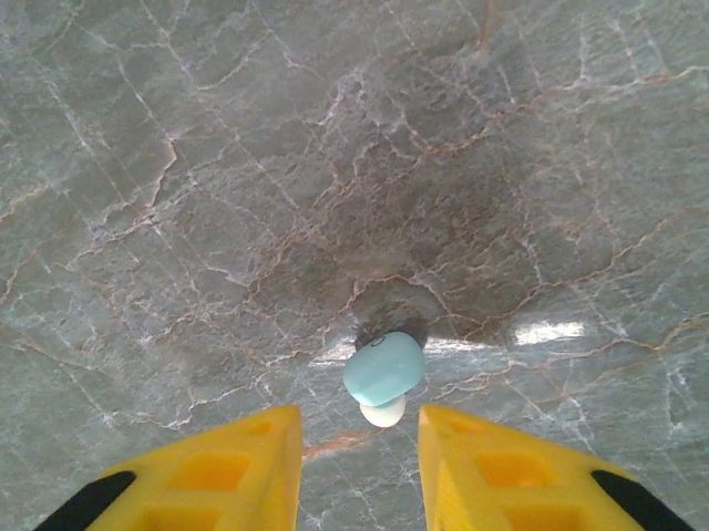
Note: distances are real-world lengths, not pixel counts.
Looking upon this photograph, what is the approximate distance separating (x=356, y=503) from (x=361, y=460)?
0.061ft

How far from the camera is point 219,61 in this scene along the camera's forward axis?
99mm

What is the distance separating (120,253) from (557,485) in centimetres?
11.9

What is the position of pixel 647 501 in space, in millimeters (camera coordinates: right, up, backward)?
(38, -32, -57)

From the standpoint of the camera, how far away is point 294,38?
0.094m

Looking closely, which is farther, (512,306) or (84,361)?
(84,361)

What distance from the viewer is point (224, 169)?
0.108m

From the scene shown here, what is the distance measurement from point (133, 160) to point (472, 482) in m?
0.107

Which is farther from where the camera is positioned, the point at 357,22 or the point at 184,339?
the point at 184,339

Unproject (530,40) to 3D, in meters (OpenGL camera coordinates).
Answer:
(0.034, 0.044, -0.086)

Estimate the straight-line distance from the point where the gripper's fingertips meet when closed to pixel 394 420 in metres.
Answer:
0.021

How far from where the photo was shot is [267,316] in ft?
0.394

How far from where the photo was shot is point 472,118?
93mm

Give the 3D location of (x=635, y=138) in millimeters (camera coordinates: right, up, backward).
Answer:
(57, 25, -88)

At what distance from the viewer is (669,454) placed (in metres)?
0.110

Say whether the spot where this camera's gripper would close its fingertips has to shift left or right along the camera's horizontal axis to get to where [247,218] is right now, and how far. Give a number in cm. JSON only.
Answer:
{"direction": "left", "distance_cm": 2.9}

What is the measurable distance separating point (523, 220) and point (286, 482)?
0.073 metres

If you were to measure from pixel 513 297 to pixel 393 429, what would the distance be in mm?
53

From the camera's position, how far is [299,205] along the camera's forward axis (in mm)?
107

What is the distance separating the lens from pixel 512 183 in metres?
0.096

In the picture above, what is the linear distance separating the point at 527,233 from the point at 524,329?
0.080ft

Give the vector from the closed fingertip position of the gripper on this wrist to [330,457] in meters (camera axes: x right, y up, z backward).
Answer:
(-0.009, -0.025, -0.040)

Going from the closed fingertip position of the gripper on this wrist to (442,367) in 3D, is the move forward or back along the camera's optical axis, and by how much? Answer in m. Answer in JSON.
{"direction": "forward", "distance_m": 0.022}

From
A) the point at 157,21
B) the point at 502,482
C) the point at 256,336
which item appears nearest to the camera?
the point at 502,482

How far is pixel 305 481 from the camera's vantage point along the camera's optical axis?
13.9 cm

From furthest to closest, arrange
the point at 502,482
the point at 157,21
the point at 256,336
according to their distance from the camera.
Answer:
1. the point at 256,336
2. the point at 157,21
3. the point at 502,482

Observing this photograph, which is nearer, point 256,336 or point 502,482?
point 502,482
